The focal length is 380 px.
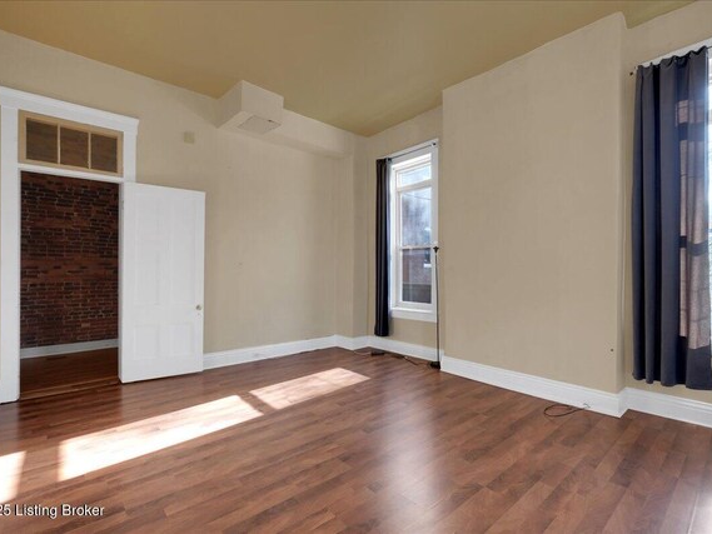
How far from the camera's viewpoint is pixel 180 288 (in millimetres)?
4233

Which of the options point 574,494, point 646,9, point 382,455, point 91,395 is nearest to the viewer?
point 574,494

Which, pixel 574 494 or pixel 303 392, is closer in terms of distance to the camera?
pixel 574 494

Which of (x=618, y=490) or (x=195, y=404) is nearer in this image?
(x=618, y=490)

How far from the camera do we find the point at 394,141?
543 cm

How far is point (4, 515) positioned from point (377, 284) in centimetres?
427

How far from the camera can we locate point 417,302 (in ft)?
17.4

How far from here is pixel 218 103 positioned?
4.62m

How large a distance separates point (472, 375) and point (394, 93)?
337 cm

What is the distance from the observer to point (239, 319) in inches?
190

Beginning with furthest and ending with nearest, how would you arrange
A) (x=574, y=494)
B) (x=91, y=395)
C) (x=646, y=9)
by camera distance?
(x=91, y=395) → (x=646, y=9) → (x=574, y=494)

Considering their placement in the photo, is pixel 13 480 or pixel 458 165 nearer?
pixel 13 480

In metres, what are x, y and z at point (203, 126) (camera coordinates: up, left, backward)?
(1.68, 1.82, -4.54)

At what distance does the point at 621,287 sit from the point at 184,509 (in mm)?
3475

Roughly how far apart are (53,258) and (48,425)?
374cm

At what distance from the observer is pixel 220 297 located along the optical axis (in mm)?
4664

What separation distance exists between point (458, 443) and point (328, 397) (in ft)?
4.46

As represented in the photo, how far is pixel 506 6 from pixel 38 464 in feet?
15.1

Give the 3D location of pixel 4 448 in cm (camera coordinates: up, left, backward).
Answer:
(-121, 234, -255)

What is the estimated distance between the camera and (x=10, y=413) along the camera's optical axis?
3.15 m

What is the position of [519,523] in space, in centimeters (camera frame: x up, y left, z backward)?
(-122, -78, -177)

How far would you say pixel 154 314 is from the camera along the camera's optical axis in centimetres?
407

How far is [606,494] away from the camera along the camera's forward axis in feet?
6.50
